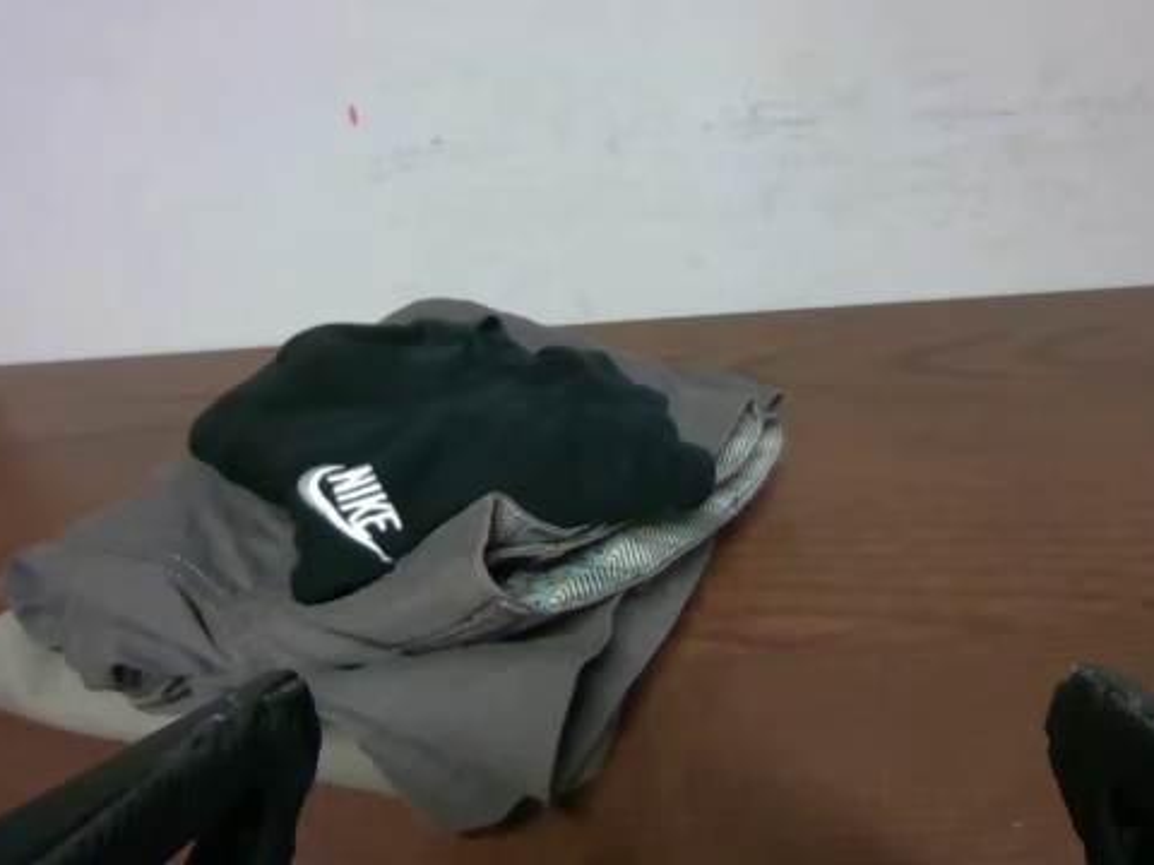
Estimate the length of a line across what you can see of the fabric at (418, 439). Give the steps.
Actual size: about 16.3 cm
Edge pixels: (239, 485), (635, 384)
Size in pixels = sqrt((635 - 239)^2 + (485 - 384)^2) = 409 px
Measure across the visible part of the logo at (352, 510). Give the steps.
Actual size: about 1.9 cm
Edge pixels: (339, 527), (377, 481)
Size in pixels = sqrt((377 - 339)^2 + (527 - 481)^2) = 60 px
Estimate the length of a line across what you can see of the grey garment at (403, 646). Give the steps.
Actual size: about 24.1 cm
Edge pixels: (25, 629), (649, 658)
Size in pixels = sqrt((649 - 25)^2 + (658 - 629)^2) = 625 px
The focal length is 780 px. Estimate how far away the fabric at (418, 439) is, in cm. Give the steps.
Depth = focal length * actual size / size in pixels = 780 * 16.3 / 409 = 31.1 cm
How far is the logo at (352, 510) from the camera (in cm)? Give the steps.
Depth = focal length * actual size / size in pixels = 780 * 1.9 / 60 = 24.7 cm
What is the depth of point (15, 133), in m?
0.545
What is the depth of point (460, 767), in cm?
22.9
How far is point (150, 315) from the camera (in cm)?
61.5
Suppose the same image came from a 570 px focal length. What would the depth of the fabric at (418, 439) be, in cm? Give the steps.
Depth = focal length * actual size / size in pixels = 570 * 16.3 / 409 = 22.7 cm
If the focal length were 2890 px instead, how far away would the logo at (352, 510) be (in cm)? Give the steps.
Depth = focal length * actual size / size in pixels = 2890 * 1.9 / 60 = 91.5 cm
